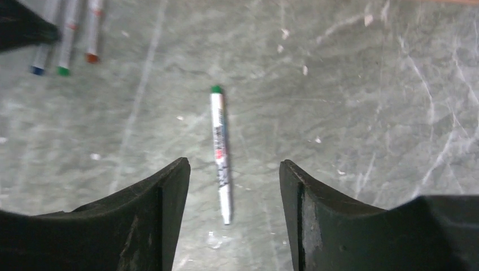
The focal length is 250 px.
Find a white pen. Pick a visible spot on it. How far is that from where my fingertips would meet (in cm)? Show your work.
Where the fingertips would meet: at (234, 165), depth ≈ 14.9 cm
White pen: at (217, 95), depth ≈ 23.1 cm
Forward = object depth - fingertip depth = 23.1 - 14.9 = 8.2 cm
Right of the fingertips ≈ -1.9 cm
Down from the fingertips ≈ -5.5 cm
Total distance = √(forward² + right² + down²) = √(8.2² + (-1.9)² + (-5.5)²) = 10.1 cm
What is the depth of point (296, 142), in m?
0.229
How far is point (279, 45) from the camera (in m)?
0.236
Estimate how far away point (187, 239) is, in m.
0.235
